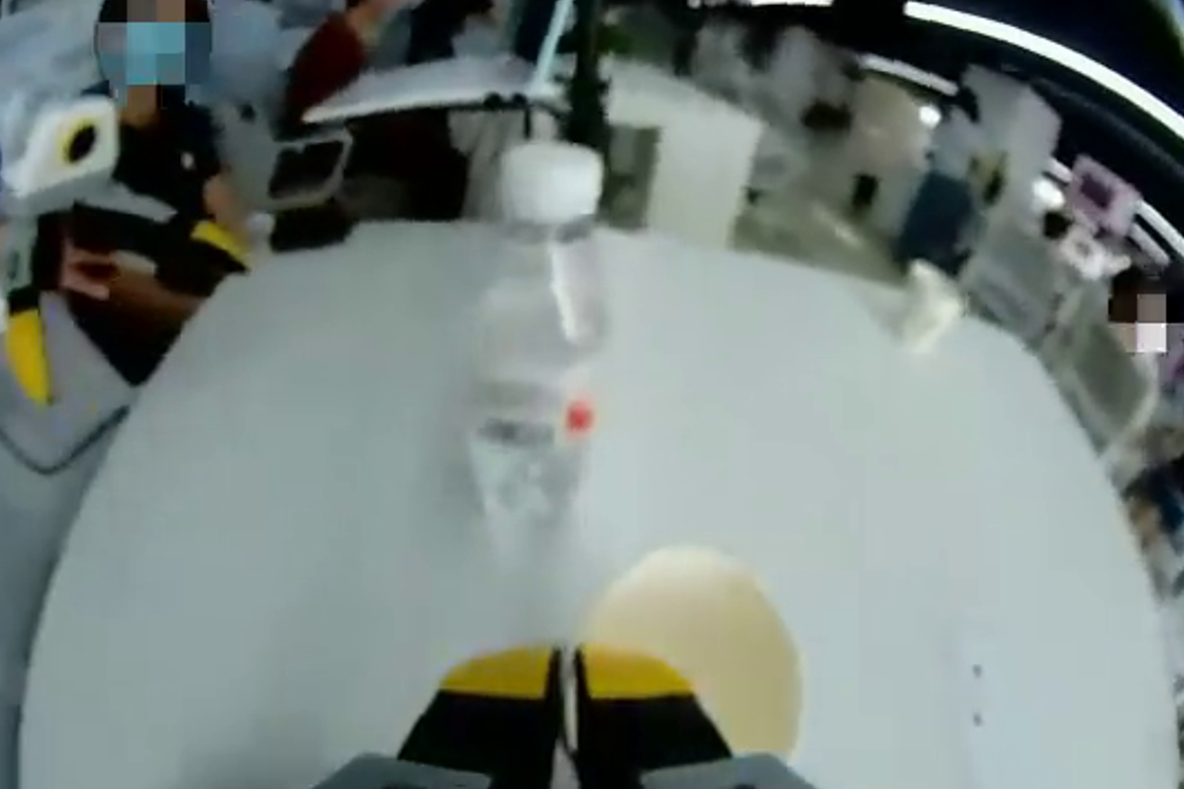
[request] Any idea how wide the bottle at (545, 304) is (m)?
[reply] 0.045 meters
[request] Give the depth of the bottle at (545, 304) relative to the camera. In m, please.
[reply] 0.150 meters
